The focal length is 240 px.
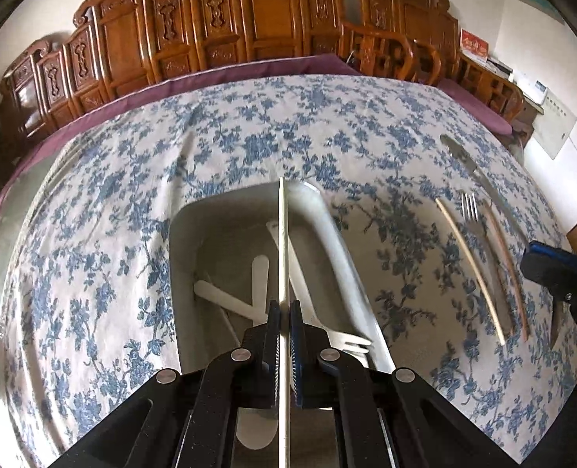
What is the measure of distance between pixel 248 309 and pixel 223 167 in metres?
0.184

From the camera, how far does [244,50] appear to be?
850mm

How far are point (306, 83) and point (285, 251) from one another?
1.487ft

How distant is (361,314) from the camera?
163 millimetres

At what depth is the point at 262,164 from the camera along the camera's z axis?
0.287m

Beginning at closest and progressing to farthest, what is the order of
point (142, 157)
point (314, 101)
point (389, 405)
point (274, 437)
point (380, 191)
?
point (389, 405)
point (274, 437)
point (380, 191)
point (142, 157)
point (314, 101)

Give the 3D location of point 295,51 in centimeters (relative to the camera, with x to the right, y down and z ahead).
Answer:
(3.7, -86.6, 89.7)

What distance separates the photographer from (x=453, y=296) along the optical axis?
192mm

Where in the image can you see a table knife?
(469, 165)

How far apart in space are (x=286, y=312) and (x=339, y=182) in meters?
0.194

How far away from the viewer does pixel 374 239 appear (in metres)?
0.228

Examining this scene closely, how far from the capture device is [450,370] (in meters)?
0.153

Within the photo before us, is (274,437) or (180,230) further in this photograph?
(180,230)

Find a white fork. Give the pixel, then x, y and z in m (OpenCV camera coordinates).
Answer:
(347, 340), at (0.042, 0.074, 0.153)

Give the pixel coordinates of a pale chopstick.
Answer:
(284, 255)

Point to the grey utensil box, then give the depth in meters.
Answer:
[191,225], 0.189 meters

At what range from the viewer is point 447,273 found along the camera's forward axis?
20.6 centimetres

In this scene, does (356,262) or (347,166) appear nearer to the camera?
(356,262)

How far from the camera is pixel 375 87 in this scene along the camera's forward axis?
1.505 feet

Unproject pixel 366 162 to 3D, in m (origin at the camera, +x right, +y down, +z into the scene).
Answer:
(0.102, -0.094, 0.294)

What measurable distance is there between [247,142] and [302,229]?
16.6 centimetres
